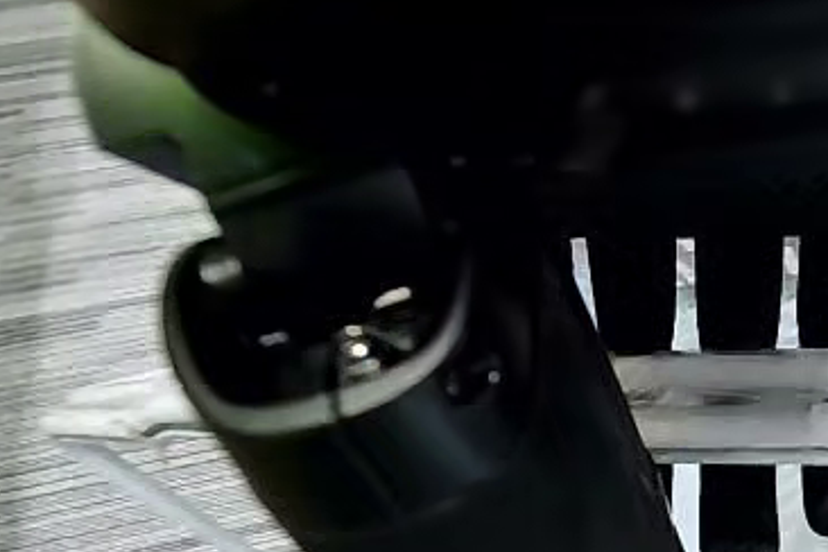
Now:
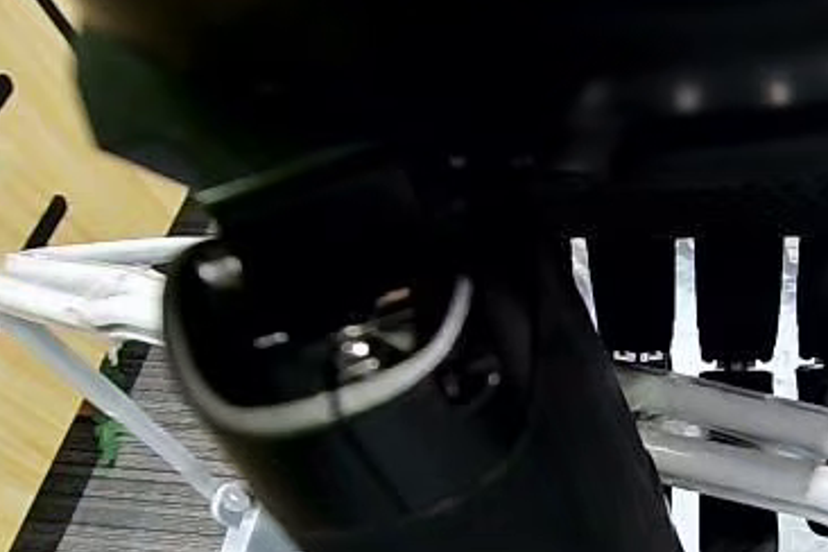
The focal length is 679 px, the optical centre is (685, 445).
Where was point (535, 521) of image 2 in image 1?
on the gripper
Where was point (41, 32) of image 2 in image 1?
out of view
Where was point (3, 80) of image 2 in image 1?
out of view
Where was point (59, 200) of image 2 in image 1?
out of view
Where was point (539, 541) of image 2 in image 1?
on the gripper
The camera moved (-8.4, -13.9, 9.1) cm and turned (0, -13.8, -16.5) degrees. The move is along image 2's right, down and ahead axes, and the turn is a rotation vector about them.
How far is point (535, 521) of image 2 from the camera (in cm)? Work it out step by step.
Match in image 1: it moves with the camera, so can't triangulate
Depth ≈ 6.3 cm
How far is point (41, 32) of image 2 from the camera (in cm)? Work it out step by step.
Match in image 1: out of view, so can't triangulate
Depth ≈ 57.6 cm
